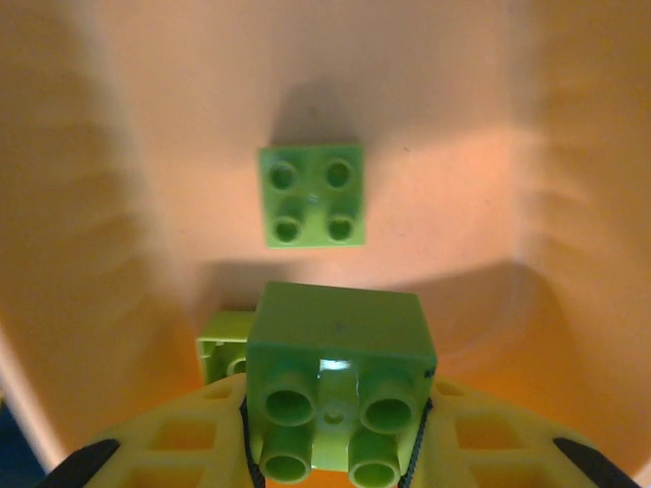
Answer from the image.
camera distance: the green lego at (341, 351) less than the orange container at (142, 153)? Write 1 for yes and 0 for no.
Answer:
1
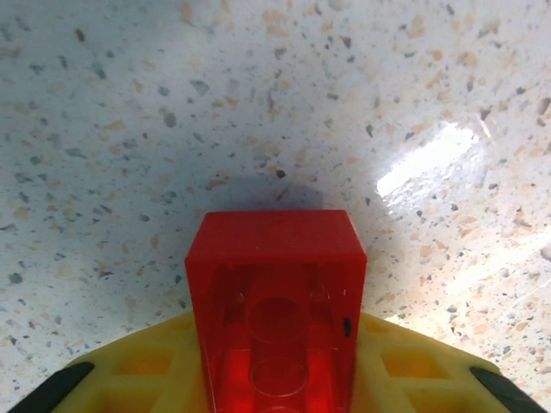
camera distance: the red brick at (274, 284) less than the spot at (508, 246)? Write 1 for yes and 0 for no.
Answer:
1
